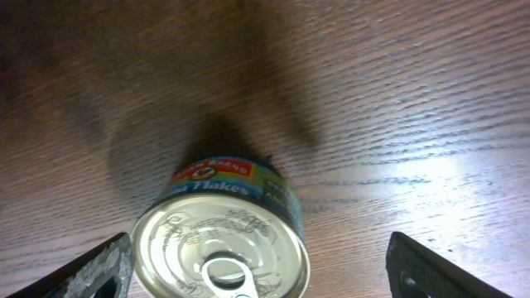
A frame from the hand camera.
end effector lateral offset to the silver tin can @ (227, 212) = 13 millimetres to the left
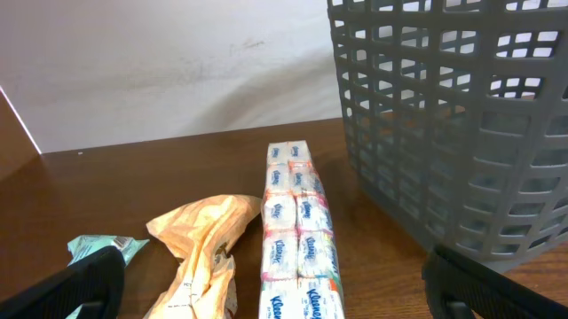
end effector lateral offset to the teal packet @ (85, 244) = 214 millimetres to the left
